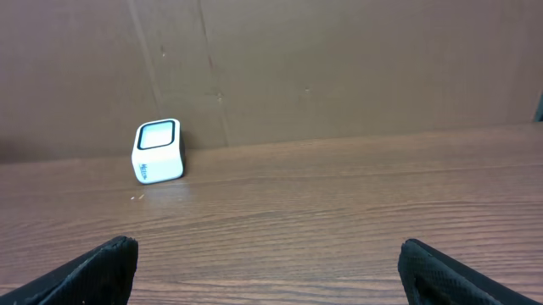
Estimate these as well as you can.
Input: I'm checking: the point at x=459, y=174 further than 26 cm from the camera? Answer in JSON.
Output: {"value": true}
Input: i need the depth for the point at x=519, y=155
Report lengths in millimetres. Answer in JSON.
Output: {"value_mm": 464}
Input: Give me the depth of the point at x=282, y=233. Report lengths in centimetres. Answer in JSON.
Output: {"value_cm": 36.4}
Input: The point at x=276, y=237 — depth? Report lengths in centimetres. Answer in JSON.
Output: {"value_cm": 35.9}
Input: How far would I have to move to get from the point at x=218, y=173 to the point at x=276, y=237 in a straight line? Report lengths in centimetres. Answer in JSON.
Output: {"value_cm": 21.9}
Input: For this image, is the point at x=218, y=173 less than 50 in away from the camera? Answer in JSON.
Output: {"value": true}
